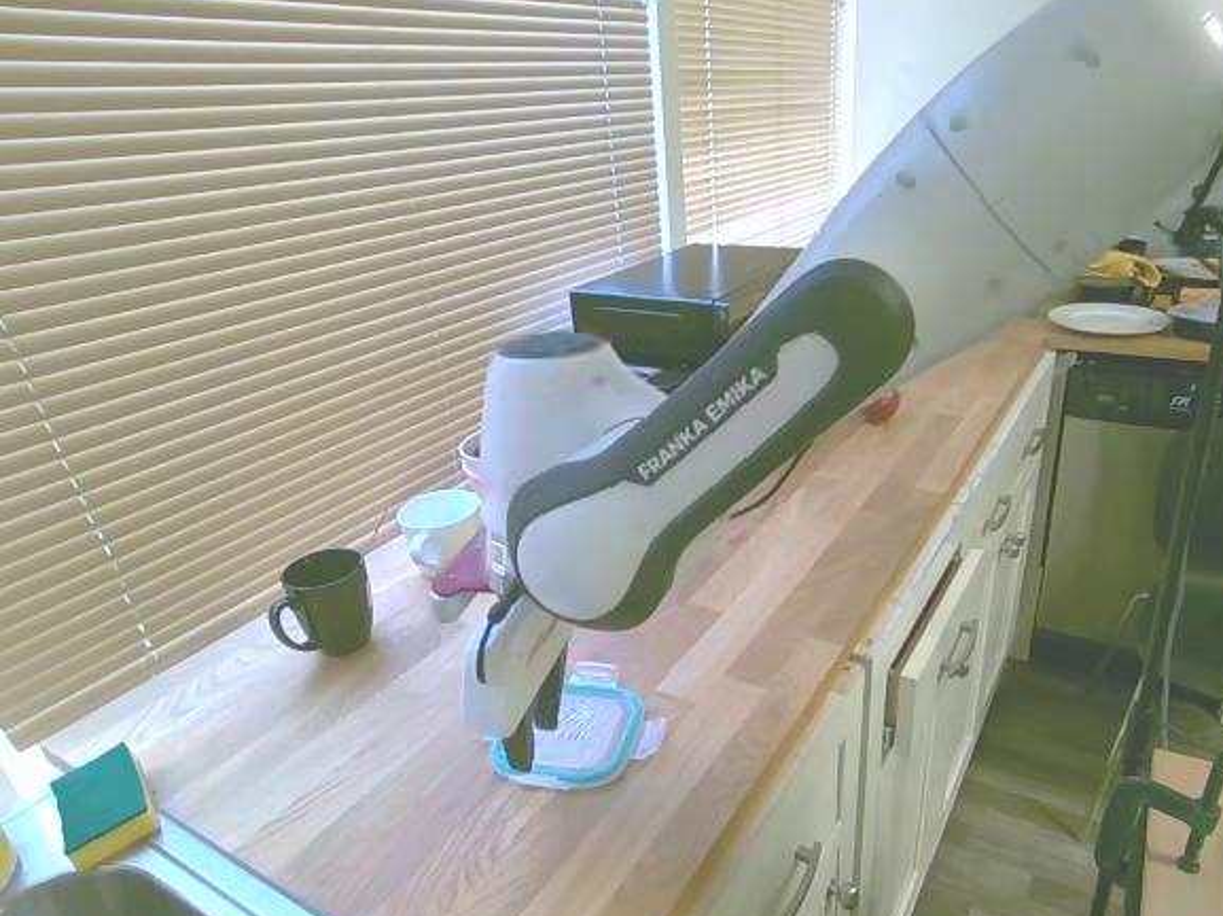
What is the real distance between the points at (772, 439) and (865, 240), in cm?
9.9
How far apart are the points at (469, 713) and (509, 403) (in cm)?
21.1
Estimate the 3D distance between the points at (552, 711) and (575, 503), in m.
0.329
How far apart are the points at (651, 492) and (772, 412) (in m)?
0.074
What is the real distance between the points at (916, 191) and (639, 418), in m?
0.216
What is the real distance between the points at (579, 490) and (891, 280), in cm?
18.3
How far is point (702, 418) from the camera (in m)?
0.402
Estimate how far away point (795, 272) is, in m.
0.394
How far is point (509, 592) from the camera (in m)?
0.562
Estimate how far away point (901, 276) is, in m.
0.375
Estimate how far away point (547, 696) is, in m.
0.701
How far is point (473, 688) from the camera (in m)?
0.555
